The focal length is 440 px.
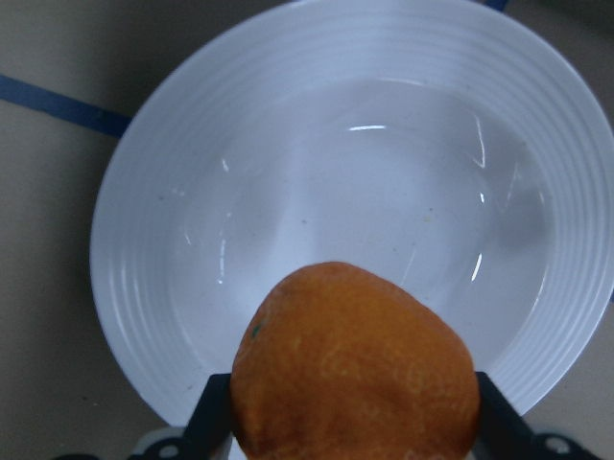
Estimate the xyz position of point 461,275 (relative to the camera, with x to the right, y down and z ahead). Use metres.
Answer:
(0.073, 0.021, 0.212)

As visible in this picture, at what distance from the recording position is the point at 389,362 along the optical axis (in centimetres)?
12.5

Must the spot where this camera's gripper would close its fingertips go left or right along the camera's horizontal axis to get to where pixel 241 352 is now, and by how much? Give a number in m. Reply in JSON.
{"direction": "left", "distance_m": 0.034}

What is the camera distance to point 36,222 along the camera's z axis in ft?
0.63

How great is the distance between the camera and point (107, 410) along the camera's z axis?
0.23 metres

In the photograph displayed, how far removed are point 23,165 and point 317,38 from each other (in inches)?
5.17

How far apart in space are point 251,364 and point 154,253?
0.07m

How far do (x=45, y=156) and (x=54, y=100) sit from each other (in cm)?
2.4

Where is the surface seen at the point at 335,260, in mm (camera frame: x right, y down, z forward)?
(12, 13, 206)

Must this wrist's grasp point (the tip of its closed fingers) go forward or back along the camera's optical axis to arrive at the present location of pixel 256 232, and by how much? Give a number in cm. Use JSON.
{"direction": "forward", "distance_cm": 3.6}

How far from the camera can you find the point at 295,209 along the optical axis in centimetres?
19.5

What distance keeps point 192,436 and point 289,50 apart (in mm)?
122

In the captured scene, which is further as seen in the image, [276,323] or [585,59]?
[585,59]

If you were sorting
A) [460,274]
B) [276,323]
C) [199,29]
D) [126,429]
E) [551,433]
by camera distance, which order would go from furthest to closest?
1. [126,429]
2. [460,274]
3. [199,29]
4. [276,323]
5. [551,433]

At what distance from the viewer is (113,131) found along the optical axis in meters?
0.18

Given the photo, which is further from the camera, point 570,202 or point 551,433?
point 570,202

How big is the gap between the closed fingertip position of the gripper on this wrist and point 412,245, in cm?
7.8

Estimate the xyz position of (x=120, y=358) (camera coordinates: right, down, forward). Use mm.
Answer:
(-77, 52, 181)

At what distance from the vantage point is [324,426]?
12.0 cm

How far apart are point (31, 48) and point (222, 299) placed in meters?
0.12

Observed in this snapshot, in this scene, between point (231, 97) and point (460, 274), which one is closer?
point (231, 97)

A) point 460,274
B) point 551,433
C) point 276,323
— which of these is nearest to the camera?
point 551,433

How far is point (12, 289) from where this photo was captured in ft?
0.66

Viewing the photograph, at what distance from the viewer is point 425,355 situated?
13.0cm

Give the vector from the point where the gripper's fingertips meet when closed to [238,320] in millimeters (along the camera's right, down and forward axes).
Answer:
(-45, -16, 45)

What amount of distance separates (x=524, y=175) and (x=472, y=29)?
0.06 meters

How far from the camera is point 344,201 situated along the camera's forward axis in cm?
19.6
